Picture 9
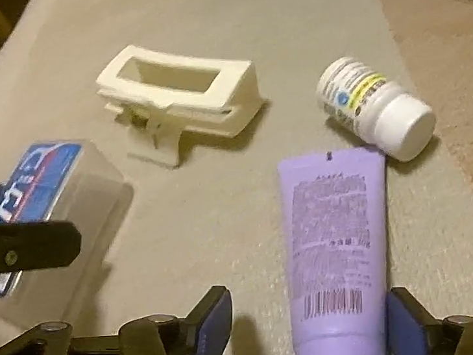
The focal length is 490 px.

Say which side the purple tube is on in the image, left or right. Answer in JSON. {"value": "right"}
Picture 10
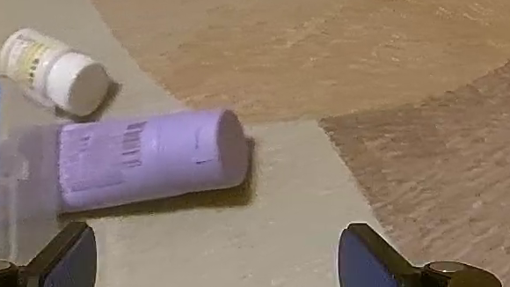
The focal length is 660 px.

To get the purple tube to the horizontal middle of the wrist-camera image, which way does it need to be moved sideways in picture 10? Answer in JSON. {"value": "right"}
